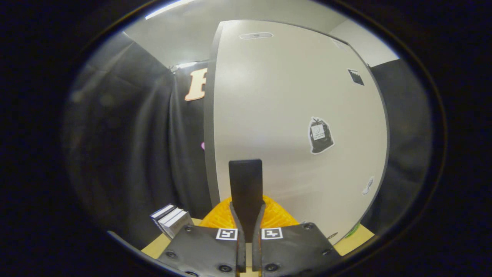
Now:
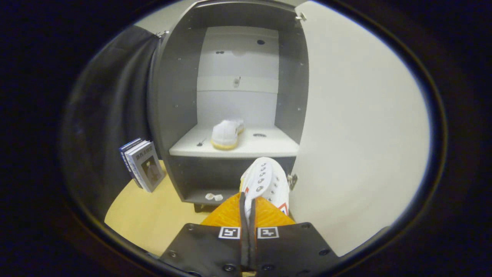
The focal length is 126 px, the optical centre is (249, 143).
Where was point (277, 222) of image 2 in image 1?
on the gripper
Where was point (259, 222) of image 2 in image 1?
on the gripper
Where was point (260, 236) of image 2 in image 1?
on the gripper
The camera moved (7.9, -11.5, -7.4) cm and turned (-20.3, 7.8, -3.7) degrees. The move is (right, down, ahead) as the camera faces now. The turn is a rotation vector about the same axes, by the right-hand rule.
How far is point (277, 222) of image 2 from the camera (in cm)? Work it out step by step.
Same point in image 1: it moves with the camera, so can't triangulate
Depth ≈ 8.2 cm
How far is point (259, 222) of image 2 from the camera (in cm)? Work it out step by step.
Same point in image 1: it moves with the camera, so can't triangulate
Depth ≈ 8.4 cm
